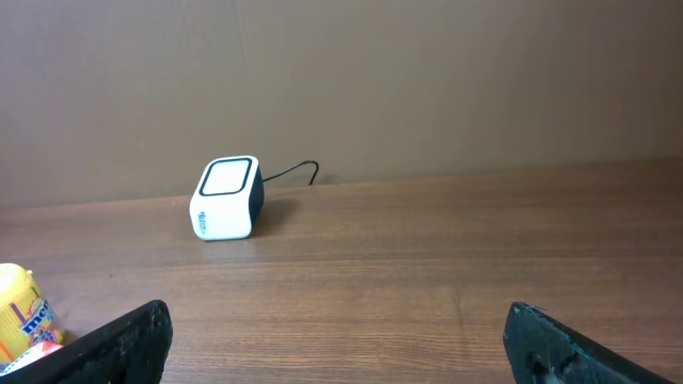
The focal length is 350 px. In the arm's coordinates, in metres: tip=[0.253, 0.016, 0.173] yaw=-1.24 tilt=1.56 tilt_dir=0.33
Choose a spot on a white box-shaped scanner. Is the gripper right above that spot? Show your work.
White box-shaped scanner: at (226, 203)
Going straight down, the gripper lands: below the image
Error right in the image ~ -0.177 m
Error up in the image ~ 0.361 m
Image right, in the arm's axes = (cos(yaw), sin(yaw)) = (cos(-1.24), sin(-1.24)) = (0.325, -0.946)
Image up, in the arm's axes = (-sin(yaw), cos(yaw)) = (0.946, 0.325)
Move = error right * image right + error up * image up = -0.177 * (0.325, -0.946) + 0.361 * (0.946, 0.325) = (0.284, 0.285) m
New position = tip + move = (0.253, 0.016) + (0.284, 0.285) = (0.537, 0.301) m
Distance to move = sqrt(0.284**2 + 0.285**2) = 0.402 m
Lined up (within 0.02 m)? 0.402 >= 0.02, so no
